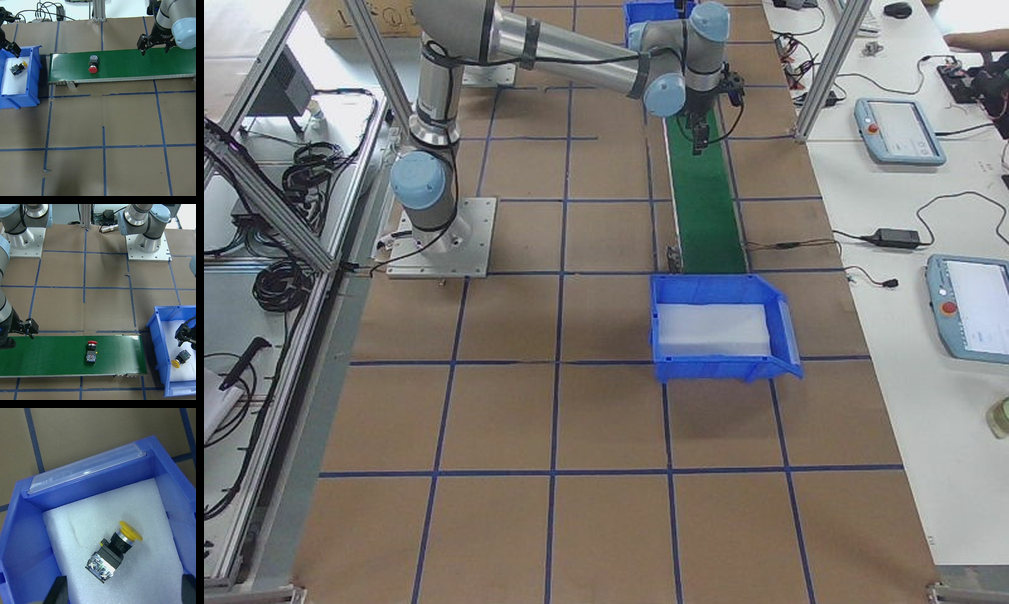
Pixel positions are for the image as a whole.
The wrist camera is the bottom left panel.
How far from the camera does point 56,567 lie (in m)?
0.29

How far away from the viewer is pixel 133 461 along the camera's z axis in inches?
9.63

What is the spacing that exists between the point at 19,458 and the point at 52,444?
0.193 feet

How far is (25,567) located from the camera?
8.85 inches

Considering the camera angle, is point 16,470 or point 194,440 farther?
point 16,470

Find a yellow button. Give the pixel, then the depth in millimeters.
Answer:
(115,549), 256 millimeters

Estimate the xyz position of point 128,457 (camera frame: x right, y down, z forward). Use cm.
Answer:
(3.8, -6.0, 24.7)

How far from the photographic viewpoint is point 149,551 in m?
0.28

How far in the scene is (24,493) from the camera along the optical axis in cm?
26.3

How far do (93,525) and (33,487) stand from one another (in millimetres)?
95

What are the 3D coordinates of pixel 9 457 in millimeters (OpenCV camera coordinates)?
(-144, -79, 338)

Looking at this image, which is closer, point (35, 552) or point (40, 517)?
point (35, 552)

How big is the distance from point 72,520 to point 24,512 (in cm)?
6.8

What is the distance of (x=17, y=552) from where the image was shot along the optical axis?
22.1 cm

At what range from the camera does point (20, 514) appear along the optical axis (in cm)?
24.6

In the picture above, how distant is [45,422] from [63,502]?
0.14 metres

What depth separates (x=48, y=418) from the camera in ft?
1.08

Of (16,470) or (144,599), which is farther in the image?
(16,470)
